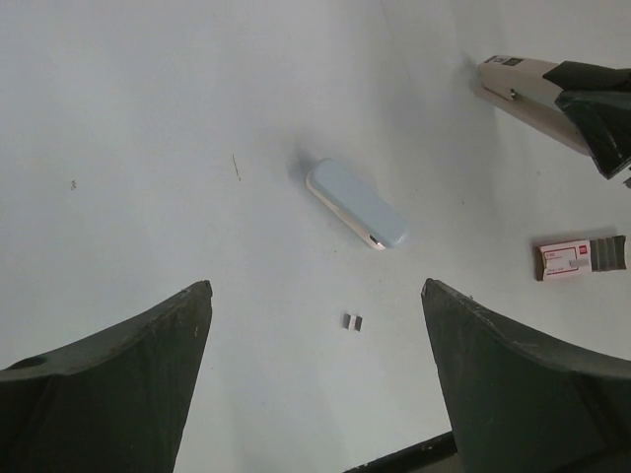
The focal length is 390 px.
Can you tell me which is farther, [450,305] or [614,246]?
[614,246]

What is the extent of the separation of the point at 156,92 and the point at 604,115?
36.8 centimetres

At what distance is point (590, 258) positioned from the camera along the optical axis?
438 millimetres

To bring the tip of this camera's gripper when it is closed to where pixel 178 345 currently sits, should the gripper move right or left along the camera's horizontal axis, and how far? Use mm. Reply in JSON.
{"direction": "left", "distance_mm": 41}

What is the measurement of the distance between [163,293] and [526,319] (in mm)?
384

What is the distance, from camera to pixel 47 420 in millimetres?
63

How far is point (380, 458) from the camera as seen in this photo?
387 millimetres

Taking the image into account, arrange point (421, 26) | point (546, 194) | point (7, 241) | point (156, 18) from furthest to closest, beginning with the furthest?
point (546, 194) > point (421, 26) > point (156, 18) > point (7, 241)

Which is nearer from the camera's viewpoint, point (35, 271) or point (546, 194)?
point (35, 271)

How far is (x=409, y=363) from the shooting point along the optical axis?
39.5 centimetres

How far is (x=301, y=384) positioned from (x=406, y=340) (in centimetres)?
11.6

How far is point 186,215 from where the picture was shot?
345 millimetres

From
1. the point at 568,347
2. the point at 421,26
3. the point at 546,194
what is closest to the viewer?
the point at 568,347

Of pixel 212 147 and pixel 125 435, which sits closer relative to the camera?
pixel 125 435

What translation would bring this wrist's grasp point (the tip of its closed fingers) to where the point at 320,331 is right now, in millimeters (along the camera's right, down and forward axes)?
(4, 71, 224)

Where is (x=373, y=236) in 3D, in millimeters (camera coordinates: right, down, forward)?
(49, -2, 350)

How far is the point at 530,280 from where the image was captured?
0.43m

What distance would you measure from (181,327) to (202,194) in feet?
0.81

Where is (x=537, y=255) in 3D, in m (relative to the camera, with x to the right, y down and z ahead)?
(0.248, 0.018, 0.433)

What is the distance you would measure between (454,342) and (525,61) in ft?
1.17

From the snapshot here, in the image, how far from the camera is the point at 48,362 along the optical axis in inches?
3.16

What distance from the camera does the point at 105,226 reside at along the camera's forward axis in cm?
32.9

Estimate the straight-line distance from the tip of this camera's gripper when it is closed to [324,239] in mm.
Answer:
227

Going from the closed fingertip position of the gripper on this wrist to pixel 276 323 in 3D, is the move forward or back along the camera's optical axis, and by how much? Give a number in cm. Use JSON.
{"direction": "forward", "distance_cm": 21.4}

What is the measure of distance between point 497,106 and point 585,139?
11.0cm

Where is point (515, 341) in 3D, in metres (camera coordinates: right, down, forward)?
(0.045, 0.023, 0.087)

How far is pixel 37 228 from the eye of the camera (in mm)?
317
